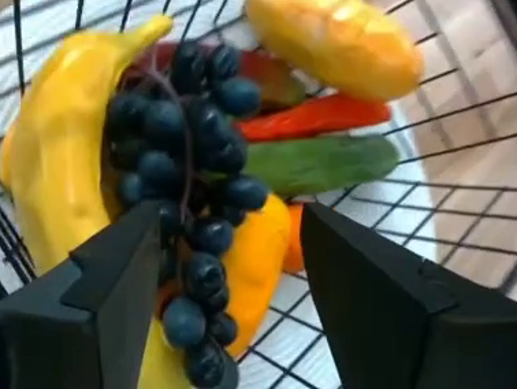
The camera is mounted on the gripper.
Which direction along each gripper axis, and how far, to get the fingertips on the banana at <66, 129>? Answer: Left 62 mm, up 2 mm, forward 68 mm.
